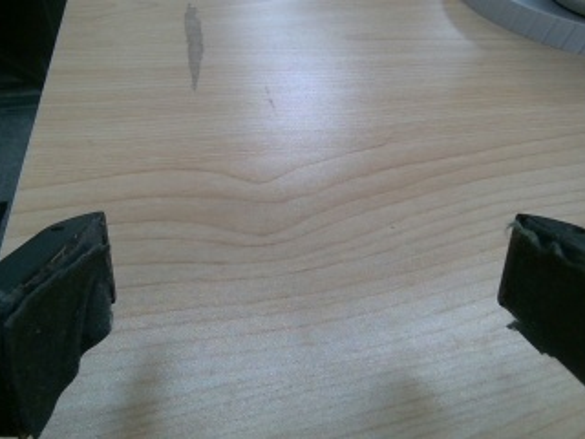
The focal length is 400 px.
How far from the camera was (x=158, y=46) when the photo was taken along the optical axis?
0.209 m

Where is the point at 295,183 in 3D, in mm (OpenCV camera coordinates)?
(1, -14, 156)

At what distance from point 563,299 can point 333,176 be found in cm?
9.5

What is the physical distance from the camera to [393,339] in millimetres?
120

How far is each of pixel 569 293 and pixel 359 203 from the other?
82 mm

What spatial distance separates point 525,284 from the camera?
0.087 meters

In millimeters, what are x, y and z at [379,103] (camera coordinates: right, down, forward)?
(41, -56, 194)

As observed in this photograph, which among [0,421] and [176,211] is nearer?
[0,421]

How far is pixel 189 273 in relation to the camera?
0.415ft

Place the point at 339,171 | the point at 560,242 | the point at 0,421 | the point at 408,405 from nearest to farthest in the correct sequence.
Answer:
the point at 0,421 < the point at 560,242 < the point at 408,405 < the point at 339,171

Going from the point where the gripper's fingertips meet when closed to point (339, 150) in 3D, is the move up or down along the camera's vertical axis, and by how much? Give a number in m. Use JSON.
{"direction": "up", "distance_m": 0.031}

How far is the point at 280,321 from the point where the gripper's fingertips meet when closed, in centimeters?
3.0

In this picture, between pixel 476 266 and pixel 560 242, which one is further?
pixel 476 266

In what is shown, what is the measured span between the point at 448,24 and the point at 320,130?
0.459ft

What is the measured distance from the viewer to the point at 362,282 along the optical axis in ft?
0.430

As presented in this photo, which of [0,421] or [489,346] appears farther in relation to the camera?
[489,346]

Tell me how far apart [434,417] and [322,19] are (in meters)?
0.222

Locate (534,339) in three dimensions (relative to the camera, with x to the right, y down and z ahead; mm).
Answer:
(51, 25, 86)

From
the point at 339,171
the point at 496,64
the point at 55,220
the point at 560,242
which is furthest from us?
the point at 496,64

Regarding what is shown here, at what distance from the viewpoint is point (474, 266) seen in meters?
0.140

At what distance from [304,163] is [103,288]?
0.101 meters

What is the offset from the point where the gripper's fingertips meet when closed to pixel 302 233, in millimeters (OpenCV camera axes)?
(1, 3, 29)

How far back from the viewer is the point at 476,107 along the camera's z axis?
0.199m

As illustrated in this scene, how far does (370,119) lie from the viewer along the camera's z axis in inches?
7.31

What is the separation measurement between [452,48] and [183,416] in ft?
0.768

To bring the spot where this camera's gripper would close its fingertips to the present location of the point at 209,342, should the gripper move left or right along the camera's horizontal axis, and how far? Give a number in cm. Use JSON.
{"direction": "left", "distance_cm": 2.6}

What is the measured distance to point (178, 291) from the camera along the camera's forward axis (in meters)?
0.122
